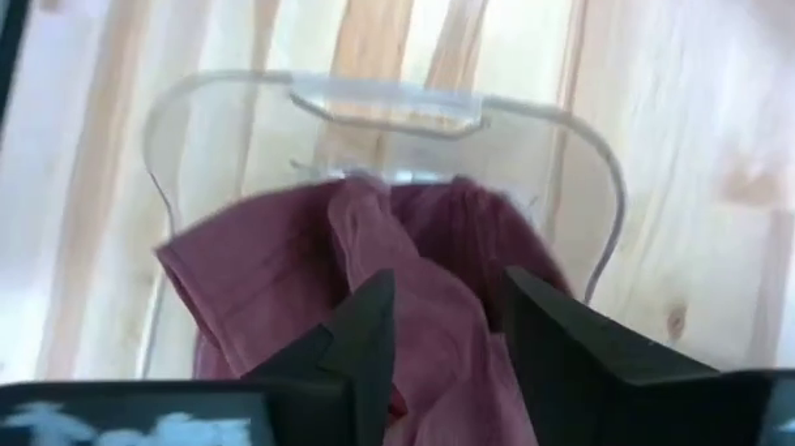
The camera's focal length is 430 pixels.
| L/R of the maroon hat @ x=307, y=267 w.r.t. gripper | left |
| the maroon hat @ x=307, y=267 forward offset from the fingertips along the gripper's axis (inches) | 2.9 |
